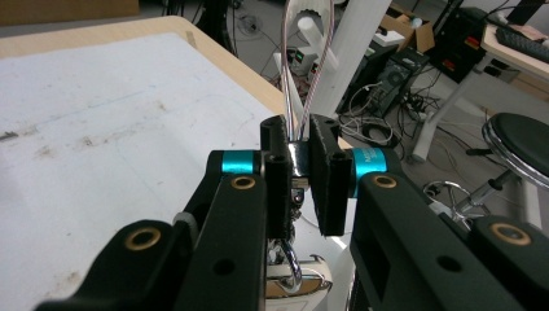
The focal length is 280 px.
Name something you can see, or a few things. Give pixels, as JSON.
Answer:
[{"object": "white peg", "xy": [311, 25]}, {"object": "metal clasp", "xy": [291, 258]}]

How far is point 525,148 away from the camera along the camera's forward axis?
799mm

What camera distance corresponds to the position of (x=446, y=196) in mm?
1262

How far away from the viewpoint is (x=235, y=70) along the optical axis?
492 mm

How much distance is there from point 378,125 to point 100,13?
1.621 metres

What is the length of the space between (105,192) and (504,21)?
5.259ft

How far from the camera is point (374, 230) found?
0.067 m

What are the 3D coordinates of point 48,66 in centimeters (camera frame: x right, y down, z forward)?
(-30.0, -11.8, 37.2)

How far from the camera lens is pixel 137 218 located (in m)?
0.267

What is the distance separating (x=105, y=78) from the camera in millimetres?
384

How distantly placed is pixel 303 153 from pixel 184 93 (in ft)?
1.078

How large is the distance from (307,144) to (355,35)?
2.96 inches

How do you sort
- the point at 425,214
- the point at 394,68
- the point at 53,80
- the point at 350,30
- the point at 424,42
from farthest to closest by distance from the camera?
the point at 424,42
the point at 394,68
the point at 53,80
the point at 350,30
the point at 425,214

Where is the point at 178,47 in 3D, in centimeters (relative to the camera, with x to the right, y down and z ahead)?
(-16.4, -18.4, 47.8)

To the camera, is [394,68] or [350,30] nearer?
[350,30]

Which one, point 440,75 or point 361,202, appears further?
point 440,75

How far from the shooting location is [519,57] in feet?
3.238

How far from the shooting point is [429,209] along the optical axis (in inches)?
2.51
